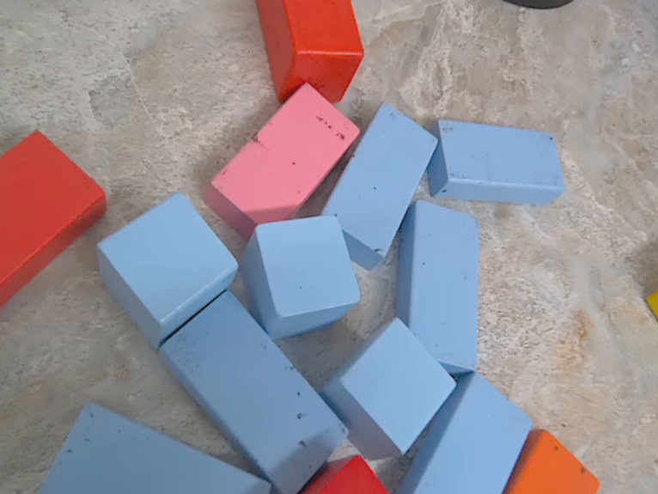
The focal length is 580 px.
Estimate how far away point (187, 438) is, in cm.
17.9
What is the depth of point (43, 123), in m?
0.197
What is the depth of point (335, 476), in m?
0.162
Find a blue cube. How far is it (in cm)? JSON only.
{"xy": [167, 259], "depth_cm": 16.6}
